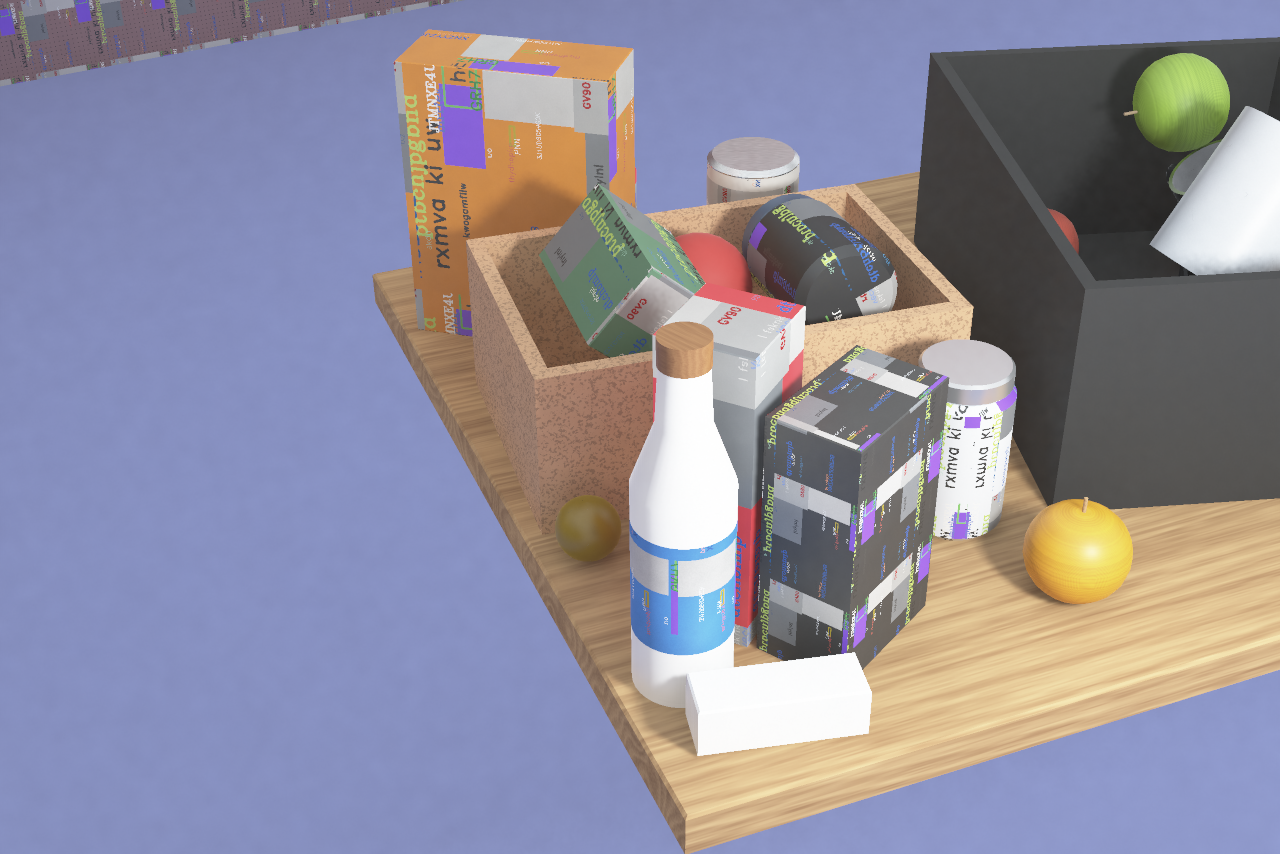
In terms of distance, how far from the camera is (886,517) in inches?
38.15

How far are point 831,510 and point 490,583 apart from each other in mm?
1580

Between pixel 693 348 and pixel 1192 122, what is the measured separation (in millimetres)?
616

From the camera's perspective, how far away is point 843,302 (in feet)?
3.778

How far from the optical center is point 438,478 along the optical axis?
2.704 metres

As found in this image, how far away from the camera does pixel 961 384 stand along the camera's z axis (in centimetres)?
105.8

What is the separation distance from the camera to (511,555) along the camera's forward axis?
2536 mm

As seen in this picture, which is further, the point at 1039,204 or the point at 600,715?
the point at 600,715

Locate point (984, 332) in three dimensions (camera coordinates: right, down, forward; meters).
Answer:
(0.257, -0.070, 1.281)

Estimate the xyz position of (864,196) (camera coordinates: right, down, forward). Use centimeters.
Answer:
(16.7, -17.2, 128.1)

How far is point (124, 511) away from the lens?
2.637 metres

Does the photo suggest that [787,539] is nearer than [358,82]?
Yes

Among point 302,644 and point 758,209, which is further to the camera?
point 302,644

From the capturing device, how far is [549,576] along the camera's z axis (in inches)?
43.14

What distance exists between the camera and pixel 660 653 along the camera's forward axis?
973 millimetres

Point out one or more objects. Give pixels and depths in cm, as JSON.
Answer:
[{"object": "jar", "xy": [973, 435], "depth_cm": 107.1}, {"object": "box", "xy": [503, 148], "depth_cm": 125.2}]

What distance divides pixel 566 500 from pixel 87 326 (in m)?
2.222

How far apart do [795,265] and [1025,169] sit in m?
0.380
